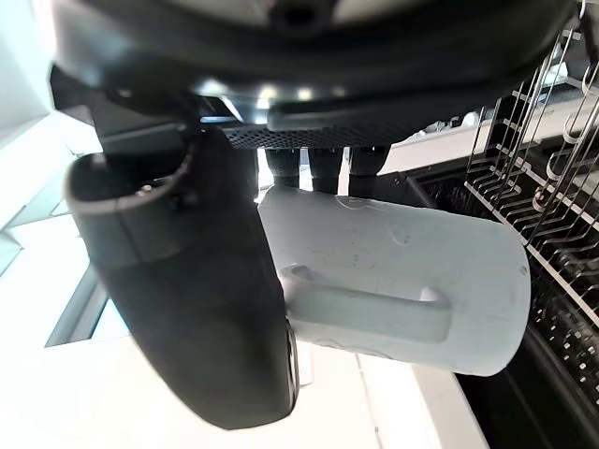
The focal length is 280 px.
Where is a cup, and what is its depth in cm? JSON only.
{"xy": [402, 282], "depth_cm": 8.9}
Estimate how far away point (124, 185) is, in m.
0.053
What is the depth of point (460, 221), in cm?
9.9
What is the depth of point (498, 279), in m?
0.088
